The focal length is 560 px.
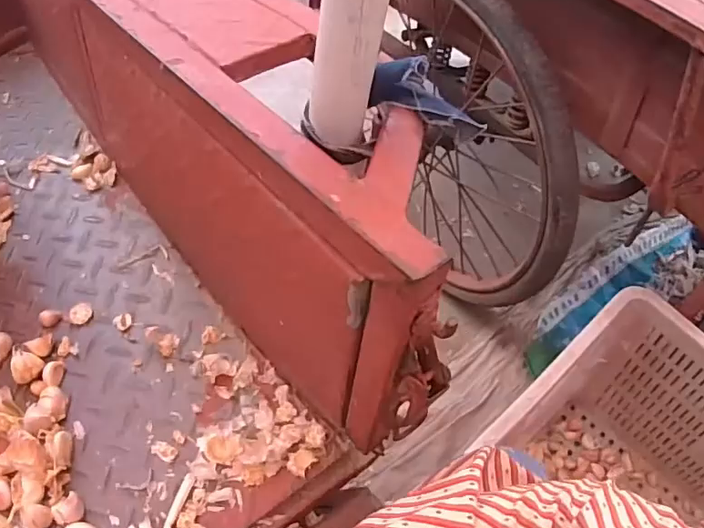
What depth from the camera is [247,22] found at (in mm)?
367

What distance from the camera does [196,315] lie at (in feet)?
1.691

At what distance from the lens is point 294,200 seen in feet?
0.940

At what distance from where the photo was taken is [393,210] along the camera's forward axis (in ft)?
0.870

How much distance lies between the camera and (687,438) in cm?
71.4

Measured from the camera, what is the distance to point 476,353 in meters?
0.998

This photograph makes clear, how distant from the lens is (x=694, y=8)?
0.421m

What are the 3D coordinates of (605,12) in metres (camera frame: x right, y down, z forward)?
(0.312, -0.321, 0.599)

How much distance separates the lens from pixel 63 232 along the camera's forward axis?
1.883 feet

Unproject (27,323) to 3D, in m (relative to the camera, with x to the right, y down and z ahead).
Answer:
(-0.336, 0.059, 0.506)

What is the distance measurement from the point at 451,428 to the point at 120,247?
0.596 m

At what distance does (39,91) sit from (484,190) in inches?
29.02

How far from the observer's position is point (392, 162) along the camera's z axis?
286 mm

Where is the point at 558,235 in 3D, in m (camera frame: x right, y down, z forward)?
(0.272, -0.039, 0.705)
